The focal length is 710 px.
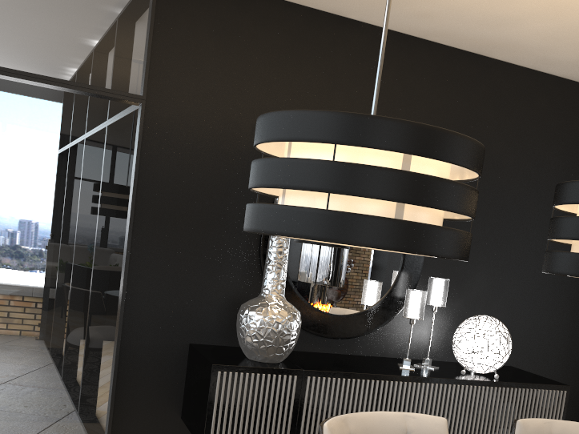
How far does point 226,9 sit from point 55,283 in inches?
68.0

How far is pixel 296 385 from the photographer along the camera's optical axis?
11.7 ft

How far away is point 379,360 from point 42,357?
1.90 meters

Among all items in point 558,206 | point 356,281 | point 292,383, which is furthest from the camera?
point 356,281

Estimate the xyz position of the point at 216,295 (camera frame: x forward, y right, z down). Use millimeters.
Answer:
(4040, -415, 449)

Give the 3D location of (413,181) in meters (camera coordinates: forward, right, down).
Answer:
(1.44, 0.25, -0.07)

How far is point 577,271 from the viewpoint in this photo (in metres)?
1.85

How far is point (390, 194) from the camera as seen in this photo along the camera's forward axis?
1.43m

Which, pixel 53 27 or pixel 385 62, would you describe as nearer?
pixel 53 27

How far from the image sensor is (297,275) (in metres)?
4.18

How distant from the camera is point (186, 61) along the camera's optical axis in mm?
3985

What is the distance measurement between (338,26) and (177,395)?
2.31m

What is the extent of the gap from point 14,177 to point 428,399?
8.07 ft

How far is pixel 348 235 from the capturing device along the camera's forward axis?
56.2 inches

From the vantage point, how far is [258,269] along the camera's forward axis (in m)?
4.12

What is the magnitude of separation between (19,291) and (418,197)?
2827mm

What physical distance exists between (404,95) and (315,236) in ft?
10.3

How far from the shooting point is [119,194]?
152 inches

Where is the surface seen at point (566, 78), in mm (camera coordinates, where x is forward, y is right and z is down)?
(4795, 1854, -920)

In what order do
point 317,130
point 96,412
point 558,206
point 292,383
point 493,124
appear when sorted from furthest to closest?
1. point 493,124
2. point 96,412
3. point 292,383
4. point 558,206
5. point 317,130

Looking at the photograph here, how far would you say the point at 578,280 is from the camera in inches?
192

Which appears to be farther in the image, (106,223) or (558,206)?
(106,223)
